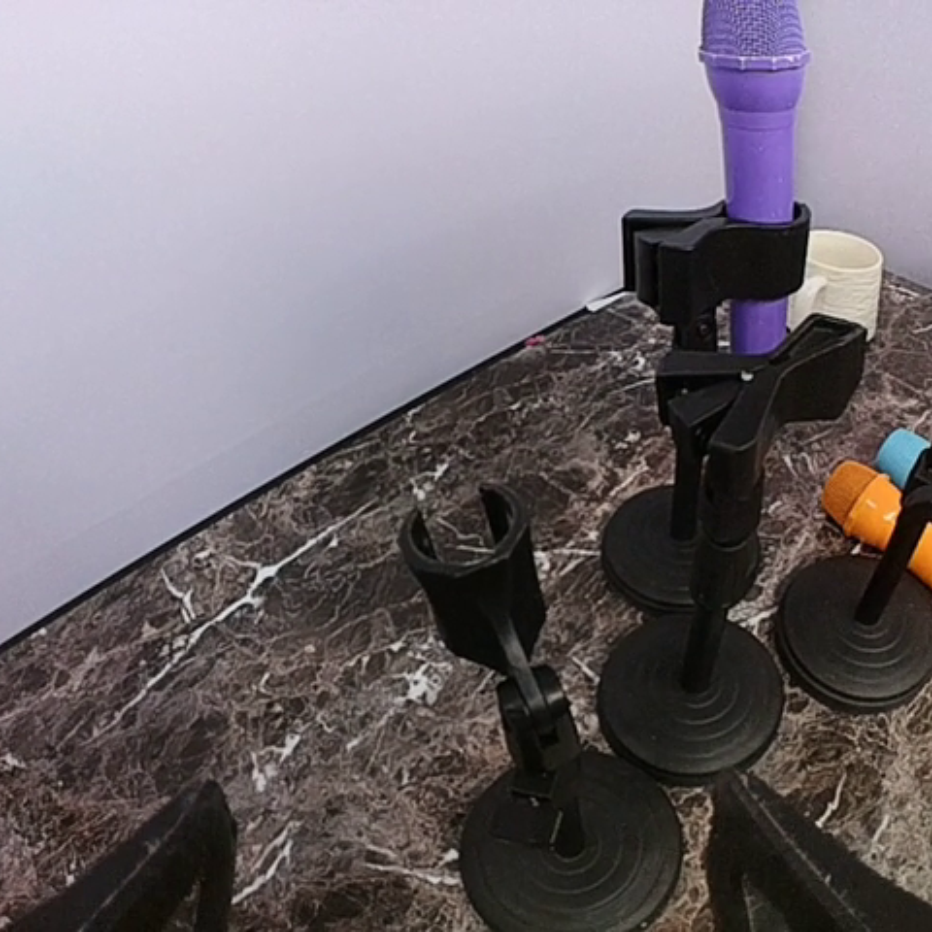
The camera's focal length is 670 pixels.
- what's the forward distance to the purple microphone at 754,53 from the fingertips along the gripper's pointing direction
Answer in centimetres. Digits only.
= 19.9
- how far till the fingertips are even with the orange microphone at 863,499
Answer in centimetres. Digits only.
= 27.8
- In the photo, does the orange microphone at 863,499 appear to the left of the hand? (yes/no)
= no
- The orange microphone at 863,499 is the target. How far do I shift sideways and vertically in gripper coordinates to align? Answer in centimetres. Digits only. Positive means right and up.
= (26.2, -8.6)
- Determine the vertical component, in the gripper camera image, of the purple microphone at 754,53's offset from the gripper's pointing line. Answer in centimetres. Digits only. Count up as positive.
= 15.3
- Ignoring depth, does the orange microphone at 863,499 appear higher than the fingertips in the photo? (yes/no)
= yes
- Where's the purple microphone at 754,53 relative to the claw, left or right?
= right
